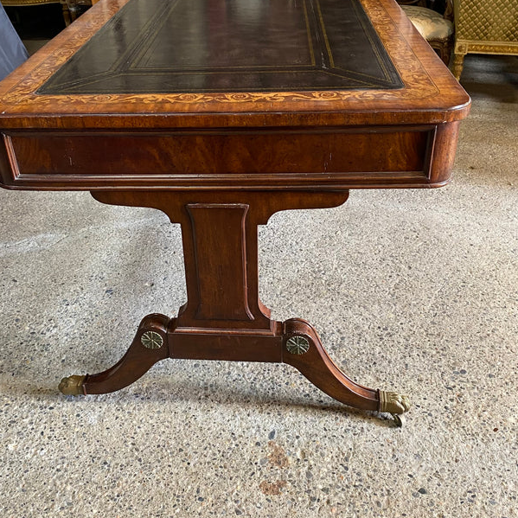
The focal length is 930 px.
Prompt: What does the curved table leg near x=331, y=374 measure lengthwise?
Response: It's 0.28m long.

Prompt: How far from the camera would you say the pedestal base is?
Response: Around 1.76m.

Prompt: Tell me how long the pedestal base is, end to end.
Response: I'd say 0.65m.

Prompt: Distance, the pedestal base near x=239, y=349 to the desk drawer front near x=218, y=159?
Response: I'd say 0.46m.

